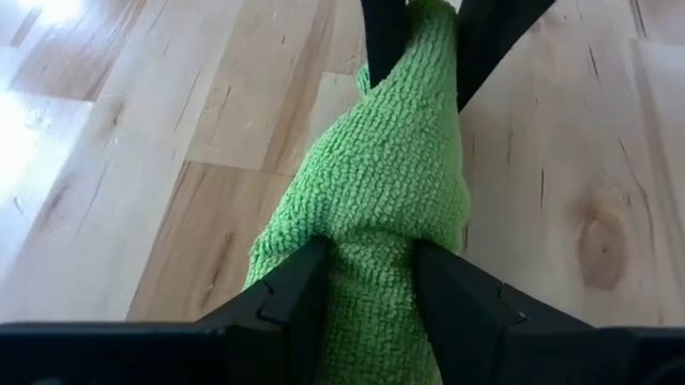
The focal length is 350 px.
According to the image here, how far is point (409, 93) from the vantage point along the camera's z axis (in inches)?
4.30

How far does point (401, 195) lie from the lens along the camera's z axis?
10.0 centimetres

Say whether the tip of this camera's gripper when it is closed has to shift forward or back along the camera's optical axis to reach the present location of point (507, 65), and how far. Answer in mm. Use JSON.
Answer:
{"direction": "forward", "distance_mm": 38}

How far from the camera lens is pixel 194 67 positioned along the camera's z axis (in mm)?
145

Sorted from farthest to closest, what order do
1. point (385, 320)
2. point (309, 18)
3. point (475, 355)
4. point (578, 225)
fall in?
1. point (309, 18)
2. point (578, 225)
3. point (385, 320)
4. point (475, 355)

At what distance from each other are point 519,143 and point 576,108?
31 millimetres

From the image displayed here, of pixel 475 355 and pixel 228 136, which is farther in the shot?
pixel 228 136

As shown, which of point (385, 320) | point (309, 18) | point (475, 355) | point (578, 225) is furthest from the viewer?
point (309, 18)

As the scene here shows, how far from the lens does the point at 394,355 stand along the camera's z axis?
0.309 ft

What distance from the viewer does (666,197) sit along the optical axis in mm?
129

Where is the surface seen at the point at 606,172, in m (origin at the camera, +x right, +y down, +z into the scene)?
(0.101, -0.009, 0.132)

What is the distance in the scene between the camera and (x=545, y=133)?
0.450ft

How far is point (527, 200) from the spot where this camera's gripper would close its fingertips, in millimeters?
63

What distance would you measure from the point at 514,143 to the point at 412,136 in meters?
0.055

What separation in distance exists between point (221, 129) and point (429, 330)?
4.13 inches

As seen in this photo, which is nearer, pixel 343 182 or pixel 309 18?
pixel 343 182

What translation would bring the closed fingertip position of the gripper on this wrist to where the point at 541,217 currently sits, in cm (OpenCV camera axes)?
(6.1, -1.1, 1.6)

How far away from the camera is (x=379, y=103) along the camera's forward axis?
10.9cm

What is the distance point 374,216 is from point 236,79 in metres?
0.089

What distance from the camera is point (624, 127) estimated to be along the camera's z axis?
0.453ft

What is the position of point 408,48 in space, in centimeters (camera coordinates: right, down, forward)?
(2.1, -4.8, 11.3)

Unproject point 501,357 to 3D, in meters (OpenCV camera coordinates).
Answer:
(0.027, 0.028, 0.060)

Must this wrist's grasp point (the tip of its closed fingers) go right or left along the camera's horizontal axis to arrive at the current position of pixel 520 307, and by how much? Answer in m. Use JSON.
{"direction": "right", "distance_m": 0.023}

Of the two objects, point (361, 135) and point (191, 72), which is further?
point (191, 72)

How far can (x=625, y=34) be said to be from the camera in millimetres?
153

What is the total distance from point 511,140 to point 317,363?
0.355ft

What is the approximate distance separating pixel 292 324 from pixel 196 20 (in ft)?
0.490
